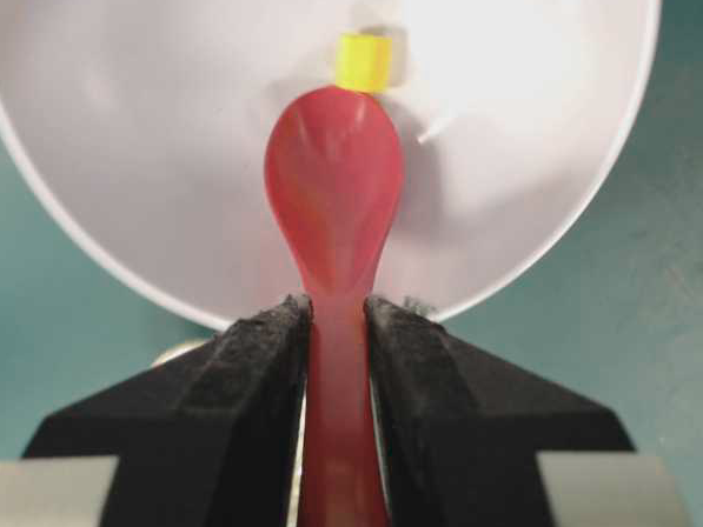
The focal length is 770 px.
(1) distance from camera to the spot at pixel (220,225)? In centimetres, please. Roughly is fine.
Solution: ~22 centimetres.
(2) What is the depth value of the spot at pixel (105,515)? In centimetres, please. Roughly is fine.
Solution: ~7 centimetres.
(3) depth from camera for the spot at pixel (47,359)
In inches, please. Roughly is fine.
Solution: ~12 inches.
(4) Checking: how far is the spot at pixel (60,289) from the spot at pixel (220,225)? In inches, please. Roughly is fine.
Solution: ~4 inches.
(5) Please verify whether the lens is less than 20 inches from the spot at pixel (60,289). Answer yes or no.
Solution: Yes.
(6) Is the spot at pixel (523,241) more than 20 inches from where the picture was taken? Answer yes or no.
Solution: No.
